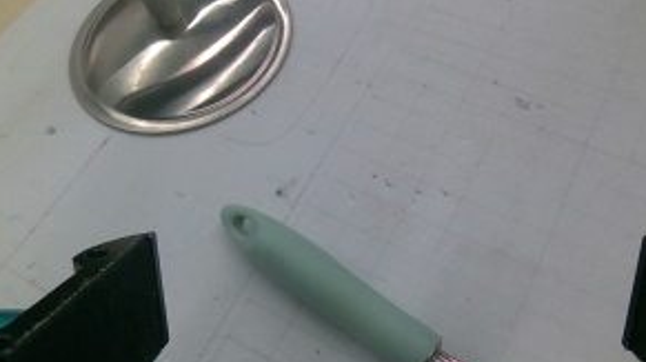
the handle at (x=283, y=254) longest dimension = 0.125 m
width of the handle at (x=283, y=254) = 0.023 m
camera-to-handle at (x=283, y=254) distance = 0.227 m
